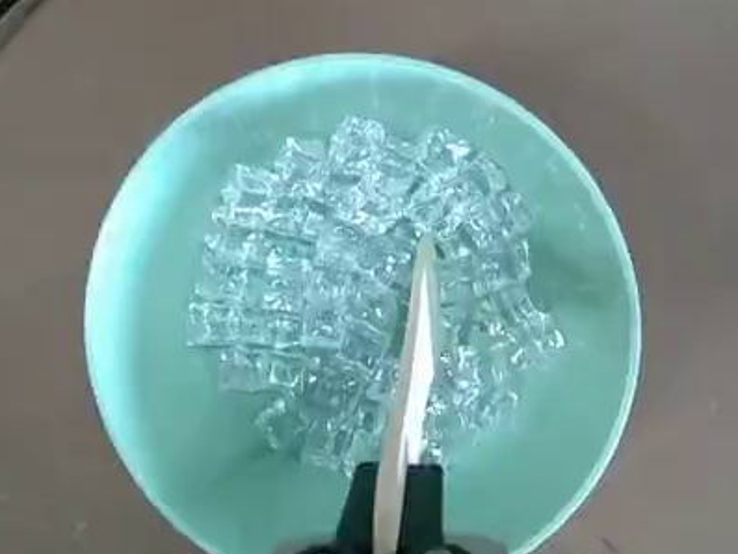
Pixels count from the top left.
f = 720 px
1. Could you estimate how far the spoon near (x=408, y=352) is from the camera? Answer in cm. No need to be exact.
17 cm
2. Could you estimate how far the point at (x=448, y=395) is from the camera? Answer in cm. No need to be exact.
32 cm
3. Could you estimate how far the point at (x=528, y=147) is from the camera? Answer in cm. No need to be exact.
25 cm
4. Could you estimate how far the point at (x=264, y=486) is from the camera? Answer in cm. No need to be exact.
31 cm
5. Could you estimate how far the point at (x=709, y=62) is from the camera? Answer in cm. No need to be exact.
32 cm
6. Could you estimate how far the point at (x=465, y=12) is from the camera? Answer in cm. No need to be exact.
33 cm
